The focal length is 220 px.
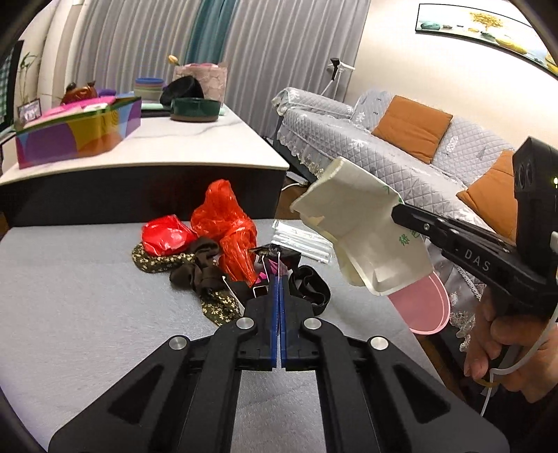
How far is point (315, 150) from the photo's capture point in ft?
3.82

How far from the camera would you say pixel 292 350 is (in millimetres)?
68

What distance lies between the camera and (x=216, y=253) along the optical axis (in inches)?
9.66

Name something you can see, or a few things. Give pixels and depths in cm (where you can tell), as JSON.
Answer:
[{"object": "black strap", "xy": [310, 289], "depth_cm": 24.0}, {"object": "grey mat", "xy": [70, 296]}, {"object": "floral cloth", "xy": [157, 260], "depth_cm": 22.7}, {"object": "red bag", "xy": [163, 235], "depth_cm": 24.6}, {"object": "orange bag", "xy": [227, 227], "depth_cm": 26.4}, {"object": "clear wrapper", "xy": [299, 240]}]

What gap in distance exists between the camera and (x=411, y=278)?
0.563 feet

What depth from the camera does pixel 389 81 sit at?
56.45 inches

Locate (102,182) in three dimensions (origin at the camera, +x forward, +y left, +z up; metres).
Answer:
(0.228, 0.256, 0.066)

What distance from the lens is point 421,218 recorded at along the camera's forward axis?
14.6cm

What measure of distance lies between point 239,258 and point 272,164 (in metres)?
0.16

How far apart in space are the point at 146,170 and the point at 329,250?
30.9 cm

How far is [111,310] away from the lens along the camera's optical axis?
170mm

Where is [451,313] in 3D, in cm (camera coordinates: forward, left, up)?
(46.6, -53.5, -26.7)

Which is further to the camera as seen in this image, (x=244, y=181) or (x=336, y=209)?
(x=244, y=181)

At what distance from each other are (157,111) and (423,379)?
2.488ft

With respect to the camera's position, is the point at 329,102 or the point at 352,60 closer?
the point at 329,102

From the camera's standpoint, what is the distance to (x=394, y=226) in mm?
179
